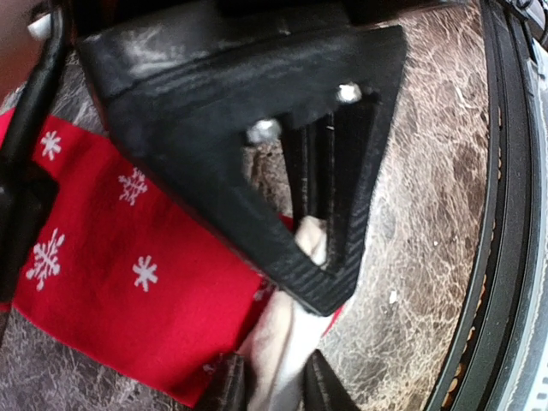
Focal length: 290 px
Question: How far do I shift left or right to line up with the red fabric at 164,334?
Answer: left 38 mm

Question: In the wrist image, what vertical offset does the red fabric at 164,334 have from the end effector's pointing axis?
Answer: up 6 mm

